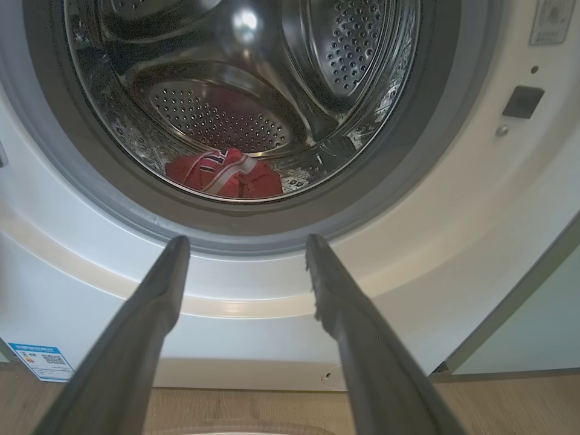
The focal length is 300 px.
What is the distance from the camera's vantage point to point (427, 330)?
15.12 inches

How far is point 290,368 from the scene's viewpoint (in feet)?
1.405

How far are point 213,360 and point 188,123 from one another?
0.419 m

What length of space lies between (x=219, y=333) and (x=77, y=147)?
0.256m

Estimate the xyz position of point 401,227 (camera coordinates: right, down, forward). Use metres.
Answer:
(0.104, 0.009, 0.296)

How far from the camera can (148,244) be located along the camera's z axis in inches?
11.04

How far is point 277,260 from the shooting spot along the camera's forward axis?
1.033ft

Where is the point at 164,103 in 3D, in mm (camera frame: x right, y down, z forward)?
(-234, -215, 529)

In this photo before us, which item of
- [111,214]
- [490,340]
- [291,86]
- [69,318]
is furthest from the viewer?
[291,86]

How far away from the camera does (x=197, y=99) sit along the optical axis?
54.8cm

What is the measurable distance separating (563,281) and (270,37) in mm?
531

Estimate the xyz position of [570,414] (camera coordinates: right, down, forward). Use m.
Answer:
(0.503, 0.355, 0.564)

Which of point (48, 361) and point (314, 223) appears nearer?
point (314, 223)

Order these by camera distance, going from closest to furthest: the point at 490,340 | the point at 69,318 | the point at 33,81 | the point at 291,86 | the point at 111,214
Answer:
the point at 33,81
the point at 111,214
the point at 69,318
the point at 490,340
the point at 291,86

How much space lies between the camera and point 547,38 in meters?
0.199

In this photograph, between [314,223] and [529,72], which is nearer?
[529,72]

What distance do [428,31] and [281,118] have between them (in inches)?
16.27

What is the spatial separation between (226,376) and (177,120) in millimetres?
449

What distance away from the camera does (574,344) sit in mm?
465

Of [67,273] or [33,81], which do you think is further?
[67,273]

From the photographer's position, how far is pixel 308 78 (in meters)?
0.546

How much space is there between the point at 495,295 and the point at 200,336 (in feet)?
1.108

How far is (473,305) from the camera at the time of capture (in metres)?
0.357
